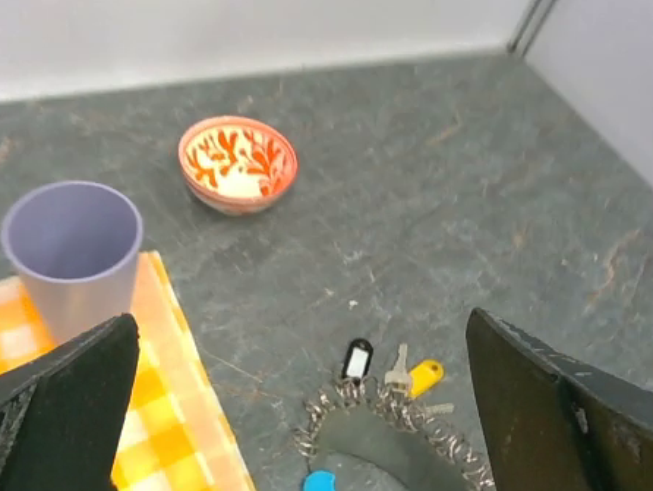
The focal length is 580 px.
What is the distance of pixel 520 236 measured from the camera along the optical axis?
66.3 centimetres

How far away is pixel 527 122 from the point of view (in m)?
0.816

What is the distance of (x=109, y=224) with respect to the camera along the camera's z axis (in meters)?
0.415

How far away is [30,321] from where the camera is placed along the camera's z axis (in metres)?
0.455

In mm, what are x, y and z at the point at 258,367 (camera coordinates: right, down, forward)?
(-58, 103, 485)

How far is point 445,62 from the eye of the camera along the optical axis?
86.7cm

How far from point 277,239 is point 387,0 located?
40.7cm

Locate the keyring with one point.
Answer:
(322,421)

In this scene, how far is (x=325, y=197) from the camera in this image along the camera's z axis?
24.79 inches

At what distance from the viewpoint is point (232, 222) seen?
1.895 ft

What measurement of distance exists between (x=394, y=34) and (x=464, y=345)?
494mm

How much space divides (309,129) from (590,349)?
1.288 ft

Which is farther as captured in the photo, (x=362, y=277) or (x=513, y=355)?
(x=362, y=277)

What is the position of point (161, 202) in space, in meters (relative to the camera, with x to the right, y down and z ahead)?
(-0.165, -0.042, 0.572)

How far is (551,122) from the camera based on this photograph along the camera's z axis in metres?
0.831

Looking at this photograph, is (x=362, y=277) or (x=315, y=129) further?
(x=315, y=129)

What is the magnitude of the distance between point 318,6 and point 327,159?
0.715 feet
